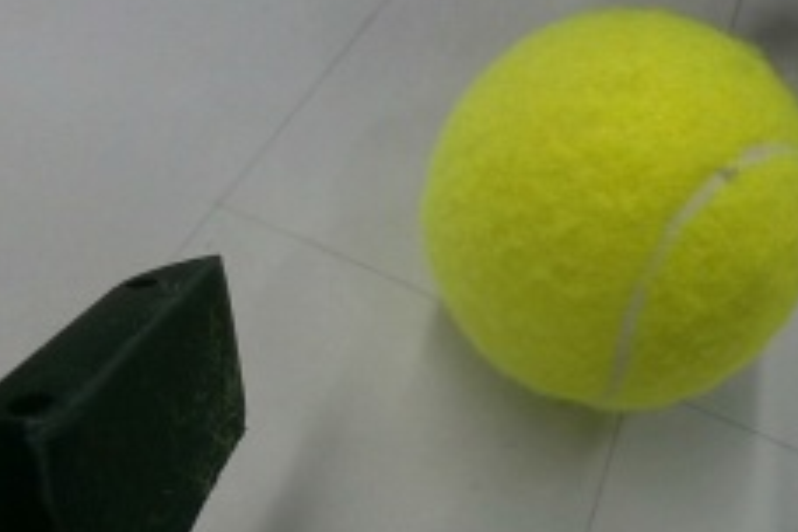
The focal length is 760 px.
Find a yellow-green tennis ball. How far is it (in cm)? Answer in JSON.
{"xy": [624, 208], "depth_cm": 10.1}
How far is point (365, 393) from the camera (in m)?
0.141
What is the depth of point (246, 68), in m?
0.179
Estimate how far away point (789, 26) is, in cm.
24.9
